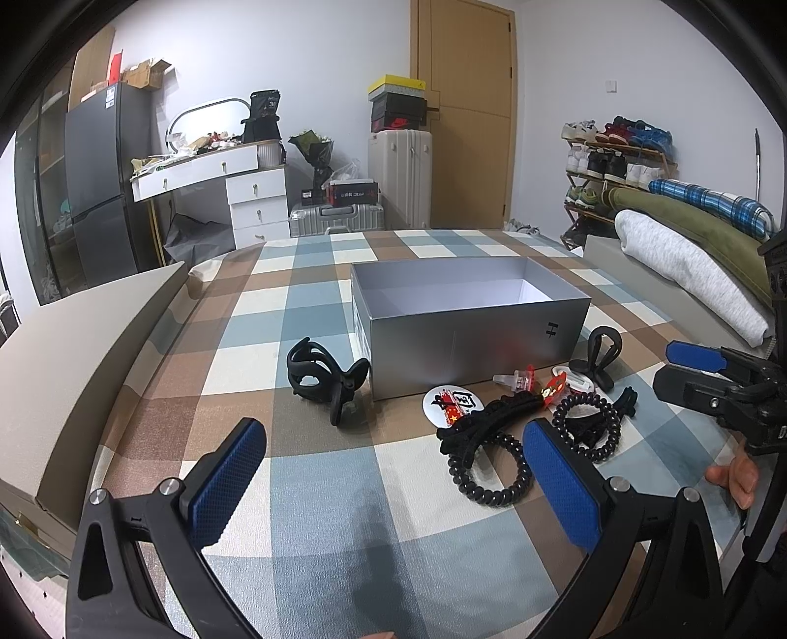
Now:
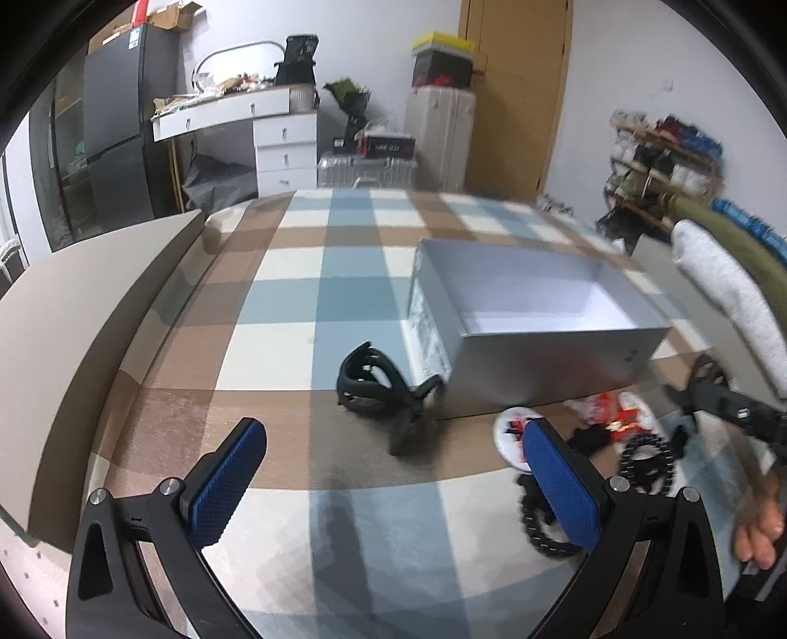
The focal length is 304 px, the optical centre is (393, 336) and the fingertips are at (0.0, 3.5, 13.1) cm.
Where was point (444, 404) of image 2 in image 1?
[374, 384]
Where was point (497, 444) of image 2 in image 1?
[426, 414]
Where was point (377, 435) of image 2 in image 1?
[324, 415]
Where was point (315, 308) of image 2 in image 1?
[280, 331]
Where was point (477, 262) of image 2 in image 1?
[406, 277]
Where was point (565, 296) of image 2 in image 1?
[497, 294]
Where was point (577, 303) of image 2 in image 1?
[510, 298]
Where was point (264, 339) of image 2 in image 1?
[239, 357]
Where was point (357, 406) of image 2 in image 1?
[303, 388]
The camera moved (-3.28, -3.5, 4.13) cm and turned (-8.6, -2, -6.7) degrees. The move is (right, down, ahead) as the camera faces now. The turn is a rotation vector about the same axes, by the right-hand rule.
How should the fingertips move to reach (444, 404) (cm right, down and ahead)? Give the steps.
Same point in image 1: (374, 384)
Lens distortion: small
Without the rotation = (374, 384) rotated by (8.6, 2, 6.7) degrees = (382, 336)
Parallax in y = 336 − 404 = -68 px
Pixels from centre = 336 − 336 = 0 px
Depth = (focal length × move down − pixels from centre × move ahead) / parallax = (304 × (-3.5) − 0 × 4.13) / (-68) = (-1064 − 0) / (-68) = -1064 / (-68) = 15.6 cm
Right of the camera = (x − centre x) × depth / focal length = (444 − 393) × 15.6 / 304 = 2.6 cm
Down from the camera = (y − centre y) × depth / focal length = (404 − 336) × 15.6 / 304 = 3.5 cm
Offset = (right, down, depth) − fingertips = (2.6, 3.5, 15.6) − (0.0, 3.5, 13.1) = (2.6, 0.0, 2.5) cm
Between the fingers? no
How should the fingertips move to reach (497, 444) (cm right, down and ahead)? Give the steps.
Same point in image 1: (426, 414)
Lens distortion: too large to triangulate
Depth ≈ 15.0 cm
Right of the camera ≈ 5.6 cm
Down from the camera ≈ 5.8 cm
Offset = (right, down, depth) − fingertips = (5.6, 5.8, 15.0) − (0.0, 3.5, 13.1) = (5.6, 2.3, 1.9) cm
Between the fingers? no
